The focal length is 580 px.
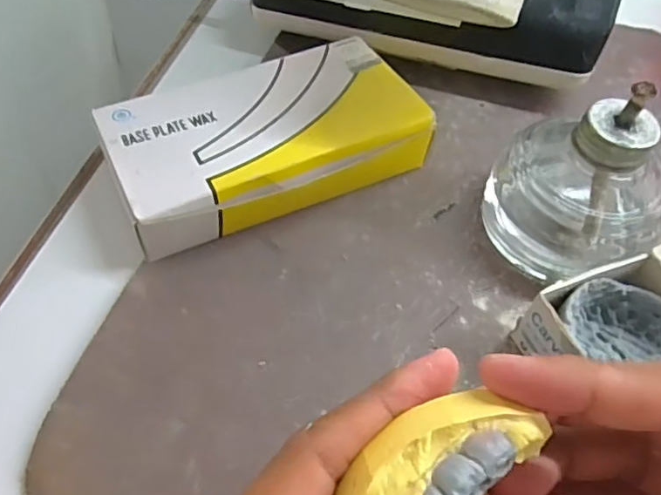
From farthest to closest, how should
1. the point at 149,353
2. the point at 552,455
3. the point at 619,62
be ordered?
the point at 619,62 > the point at 149,353 > the point at 552,455

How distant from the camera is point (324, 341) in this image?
0.25 metres

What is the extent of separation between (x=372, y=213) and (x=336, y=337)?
72 mm

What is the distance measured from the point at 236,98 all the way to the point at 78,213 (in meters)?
0.10

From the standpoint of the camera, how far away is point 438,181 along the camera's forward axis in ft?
1.00

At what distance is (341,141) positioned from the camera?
27.1cm

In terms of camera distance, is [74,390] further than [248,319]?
No

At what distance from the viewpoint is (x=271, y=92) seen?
0.955 feet

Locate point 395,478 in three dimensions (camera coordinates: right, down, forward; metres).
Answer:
(0.015, 0.054, 0.135)

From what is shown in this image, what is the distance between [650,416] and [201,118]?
8.70 inches

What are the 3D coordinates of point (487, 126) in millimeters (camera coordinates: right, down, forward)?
(88, -68, 334)

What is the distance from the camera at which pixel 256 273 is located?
26.4cm

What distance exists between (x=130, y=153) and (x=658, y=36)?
34.2 cm

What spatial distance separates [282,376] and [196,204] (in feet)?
0.27

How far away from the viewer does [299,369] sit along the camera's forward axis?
237 mm

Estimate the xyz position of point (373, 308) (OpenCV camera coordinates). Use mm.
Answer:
(19, 27, 258)

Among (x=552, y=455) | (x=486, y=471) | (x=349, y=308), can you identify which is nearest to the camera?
(x=486, y=471)

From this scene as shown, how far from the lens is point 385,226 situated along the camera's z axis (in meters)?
0.29

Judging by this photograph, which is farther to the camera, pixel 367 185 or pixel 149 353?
pixel 367 185

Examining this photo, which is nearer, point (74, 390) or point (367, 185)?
point (74, 390)

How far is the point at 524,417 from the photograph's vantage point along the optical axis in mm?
137

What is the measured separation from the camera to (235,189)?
0.832ft

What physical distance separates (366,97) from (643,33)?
21.9 cm
